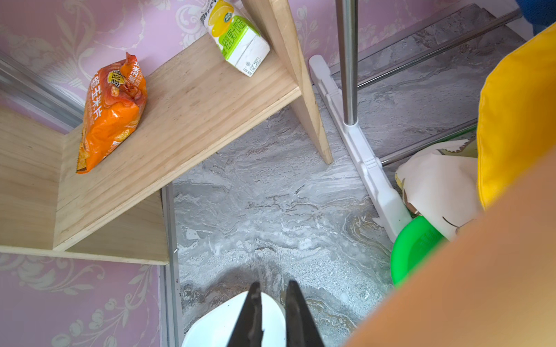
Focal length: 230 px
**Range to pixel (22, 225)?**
about 286 mm

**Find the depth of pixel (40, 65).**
about 368 mm

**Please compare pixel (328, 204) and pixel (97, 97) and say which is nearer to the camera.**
pixel (97, 97)

